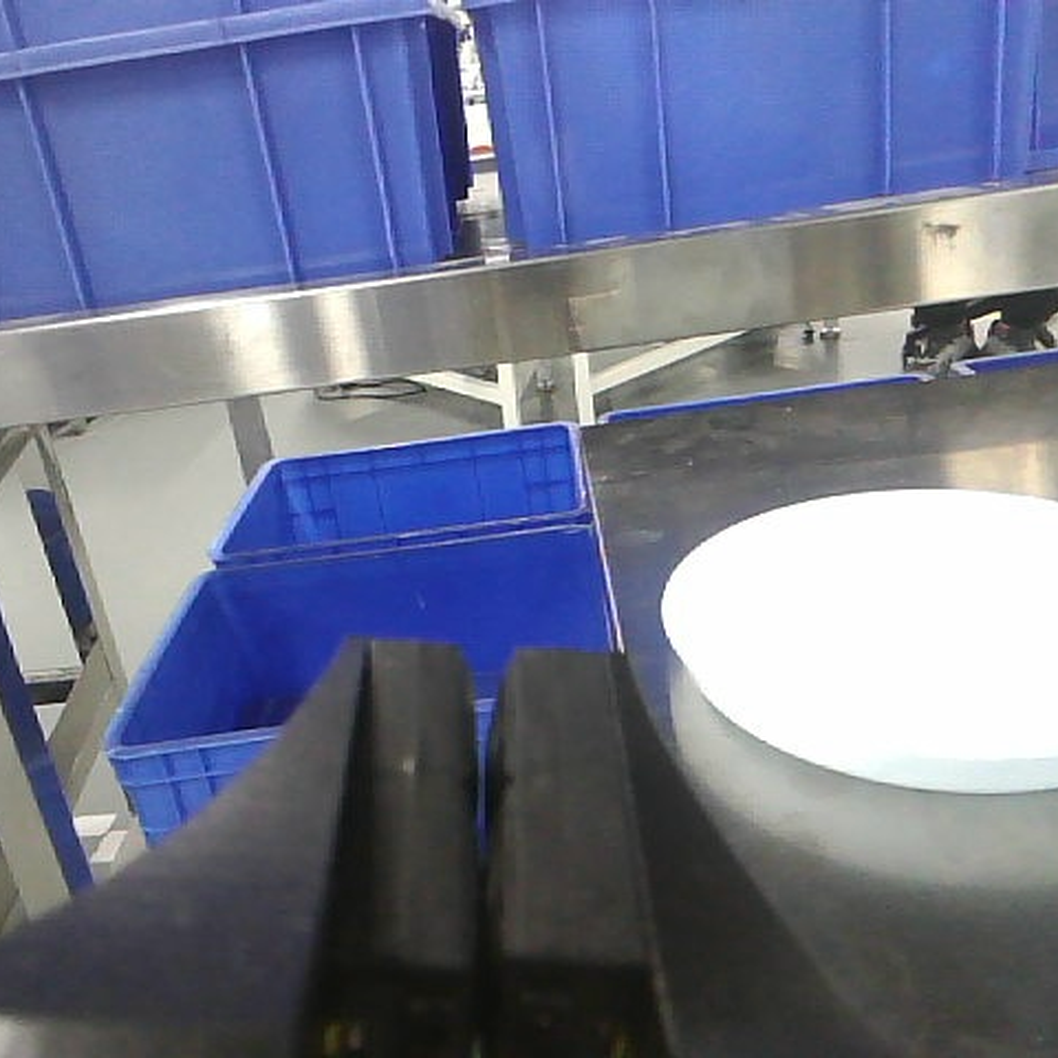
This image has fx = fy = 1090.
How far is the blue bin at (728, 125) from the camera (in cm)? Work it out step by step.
Physical span ~ 32.5 cm
Endpoints: (492, 125), (1030, 125)
Span in the image = 1030 - 492 = 538 px
Depth = focal length * physical span / span in the image = 1090 * 32.5 / 538 = 65.8 cm
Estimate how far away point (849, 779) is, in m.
0.33
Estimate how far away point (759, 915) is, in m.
0.07
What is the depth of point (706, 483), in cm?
55.4
